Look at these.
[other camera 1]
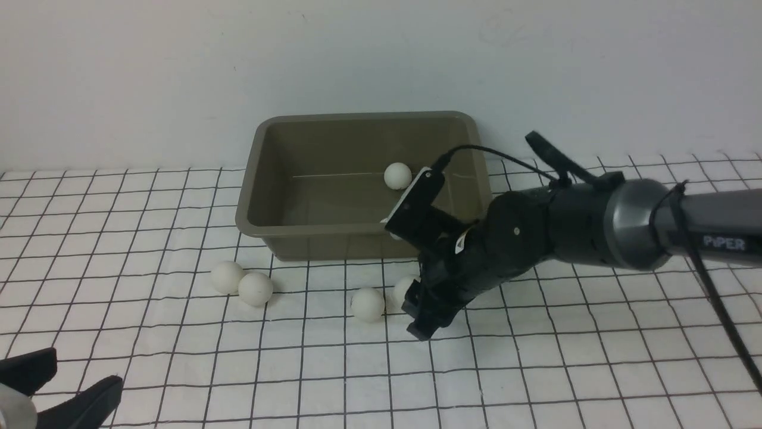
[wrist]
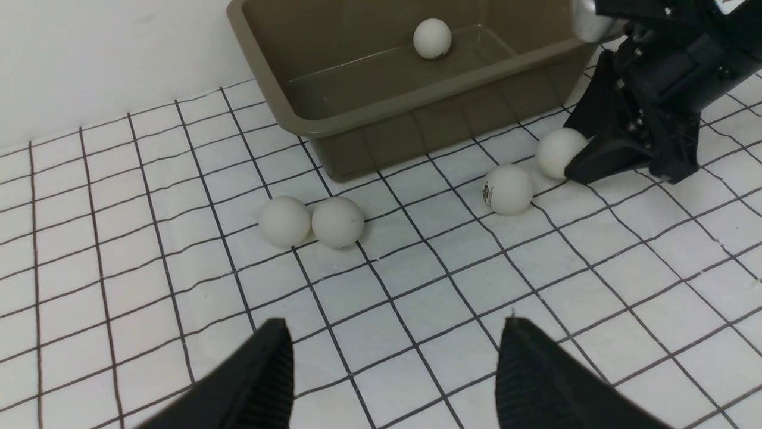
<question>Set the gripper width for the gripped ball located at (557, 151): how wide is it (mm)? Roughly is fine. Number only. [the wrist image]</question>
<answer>30</answer>
